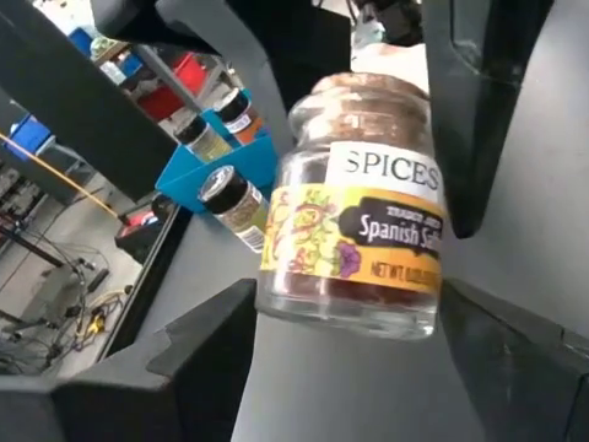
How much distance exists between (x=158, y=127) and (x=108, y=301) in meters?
1.177

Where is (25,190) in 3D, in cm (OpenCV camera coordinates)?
(-317.8, -35.5, 482.3)

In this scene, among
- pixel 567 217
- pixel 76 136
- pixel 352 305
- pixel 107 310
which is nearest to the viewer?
pixel 352 305

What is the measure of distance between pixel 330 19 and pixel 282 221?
0.079 metres

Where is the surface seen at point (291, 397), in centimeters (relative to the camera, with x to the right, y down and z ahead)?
(-0.2, 13.1, 29.4)

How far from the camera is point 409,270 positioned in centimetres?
7.6

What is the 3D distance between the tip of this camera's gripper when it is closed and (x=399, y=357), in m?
0.178

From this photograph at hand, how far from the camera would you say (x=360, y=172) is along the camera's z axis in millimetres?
78

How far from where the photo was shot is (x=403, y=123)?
0.272ft

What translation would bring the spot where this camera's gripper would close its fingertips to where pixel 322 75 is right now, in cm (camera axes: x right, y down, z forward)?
(-0.7, -6.4, 1.1)

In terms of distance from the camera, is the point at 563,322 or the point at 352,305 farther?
the point at 563,322

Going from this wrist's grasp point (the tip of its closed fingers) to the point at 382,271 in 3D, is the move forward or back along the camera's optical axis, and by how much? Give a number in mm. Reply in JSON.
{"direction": "back", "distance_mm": 34}

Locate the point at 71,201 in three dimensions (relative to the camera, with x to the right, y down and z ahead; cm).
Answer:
(-242.4, -20.7, 443.6)

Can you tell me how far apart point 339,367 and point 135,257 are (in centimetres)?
214.4

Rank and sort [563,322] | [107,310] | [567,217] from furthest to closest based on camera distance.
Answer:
[107,310], [567,217], [563,322]

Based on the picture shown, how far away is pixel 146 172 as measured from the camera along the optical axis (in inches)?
120.42

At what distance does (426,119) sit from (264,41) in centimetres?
4.9

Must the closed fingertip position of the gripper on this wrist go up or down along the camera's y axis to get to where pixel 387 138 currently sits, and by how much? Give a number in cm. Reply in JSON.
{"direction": "up", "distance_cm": 3.7}

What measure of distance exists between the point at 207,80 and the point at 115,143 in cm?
86.3

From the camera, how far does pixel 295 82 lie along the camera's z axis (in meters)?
0.111

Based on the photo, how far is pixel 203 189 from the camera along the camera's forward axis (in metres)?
0.367

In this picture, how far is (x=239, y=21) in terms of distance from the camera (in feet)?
0.338

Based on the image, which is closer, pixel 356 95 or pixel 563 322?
pixel 356 95

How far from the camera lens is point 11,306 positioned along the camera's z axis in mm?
3368

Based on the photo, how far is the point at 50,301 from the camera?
2969 mm

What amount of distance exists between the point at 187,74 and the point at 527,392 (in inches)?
128.54

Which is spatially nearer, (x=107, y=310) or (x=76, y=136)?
(x=107, y=310)
